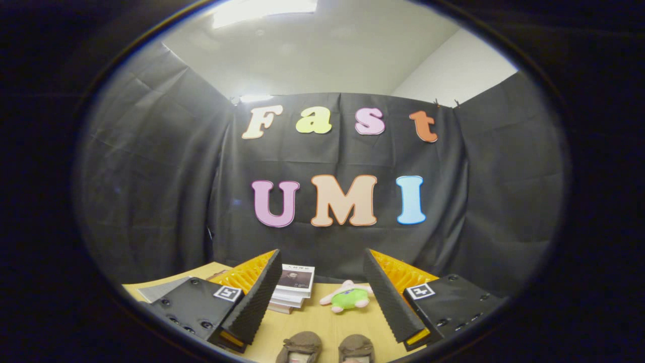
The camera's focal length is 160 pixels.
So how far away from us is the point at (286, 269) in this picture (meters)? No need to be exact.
0.65
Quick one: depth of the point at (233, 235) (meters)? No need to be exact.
0.92
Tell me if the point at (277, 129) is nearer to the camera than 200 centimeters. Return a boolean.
true
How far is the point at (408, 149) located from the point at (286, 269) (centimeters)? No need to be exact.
101
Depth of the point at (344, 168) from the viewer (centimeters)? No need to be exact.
93
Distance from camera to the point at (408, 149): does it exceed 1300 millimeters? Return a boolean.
false
